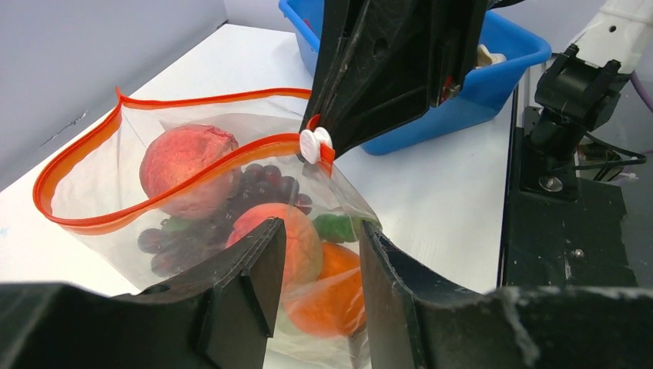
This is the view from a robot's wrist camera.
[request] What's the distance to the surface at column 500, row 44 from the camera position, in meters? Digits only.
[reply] 0.532
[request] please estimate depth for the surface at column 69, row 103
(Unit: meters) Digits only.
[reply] 0.607
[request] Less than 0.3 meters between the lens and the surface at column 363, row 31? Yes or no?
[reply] Yes.
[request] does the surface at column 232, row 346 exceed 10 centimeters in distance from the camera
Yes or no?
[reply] No.
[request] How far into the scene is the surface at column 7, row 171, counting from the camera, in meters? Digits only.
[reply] 0.536
